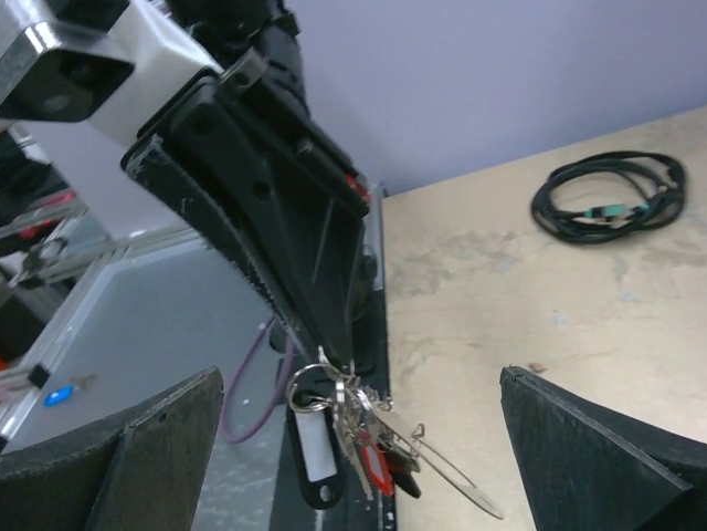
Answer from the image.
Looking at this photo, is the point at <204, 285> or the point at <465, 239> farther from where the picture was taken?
The point at <204, 285>.

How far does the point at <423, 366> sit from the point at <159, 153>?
Around 36.8 cm.

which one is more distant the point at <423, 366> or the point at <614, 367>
The point at <423, 366>.

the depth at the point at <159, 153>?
Around 19.5 cm.

